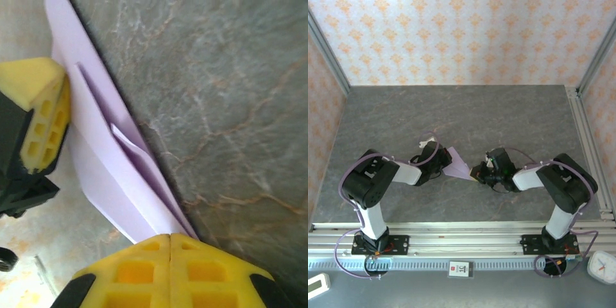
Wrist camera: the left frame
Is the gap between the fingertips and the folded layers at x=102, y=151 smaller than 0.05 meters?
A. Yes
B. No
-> B.
